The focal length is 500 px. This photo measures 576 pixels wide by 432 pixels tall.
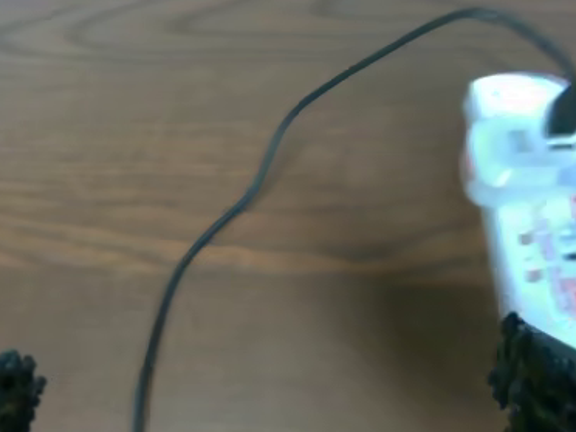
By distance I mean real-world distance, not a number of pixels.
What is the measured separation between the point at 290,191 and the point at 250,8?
0.668 ft

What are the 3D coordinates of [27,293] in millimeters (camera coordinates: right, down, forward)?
(-178, 53, 330)

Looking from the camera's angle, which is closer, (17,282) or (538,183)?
(538,183)

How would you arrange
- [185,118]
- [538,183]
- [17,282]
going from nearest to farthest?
[538,183] < [17,282] < [185,118]

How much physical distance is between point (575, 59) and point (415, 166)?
0.153 meters

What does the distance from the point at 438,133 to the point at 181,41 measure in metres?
0.237

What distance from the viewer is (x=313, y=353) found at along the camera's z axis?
295 mm

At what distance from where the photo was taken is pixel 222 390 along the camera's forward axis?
11.39 inches

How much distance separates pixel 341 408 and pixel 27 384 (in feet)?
0.716

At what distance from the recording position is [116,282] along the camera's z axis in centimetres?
32.8

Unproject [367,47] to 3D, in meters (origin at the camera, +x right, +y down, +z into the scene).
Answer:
(0.065, -0.138, 0.413)

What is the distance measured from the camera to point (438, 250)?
0.320m

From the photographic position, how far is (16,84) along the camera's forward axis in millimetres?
436

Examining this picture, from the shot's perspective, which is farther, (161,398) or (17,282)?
(17,282)

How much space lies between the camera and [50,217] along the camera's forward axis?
0.359 meters

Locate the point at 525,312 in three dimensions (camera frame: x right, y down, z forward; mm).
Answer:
(122, 49, 272)

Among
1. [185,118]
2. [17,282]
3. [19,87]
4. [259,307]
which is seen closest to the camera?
[259,307]

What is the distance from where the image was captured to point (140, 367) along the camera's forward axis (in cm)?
30.0

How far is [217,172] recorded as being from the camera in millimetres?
365

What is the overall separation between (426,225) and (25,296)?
0.888 feet

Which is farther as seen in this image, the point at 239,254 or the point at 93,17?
the point at 93,17

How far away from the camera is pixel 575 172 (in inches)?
10.90

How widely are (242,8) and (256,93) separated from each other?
10.9 centimetres
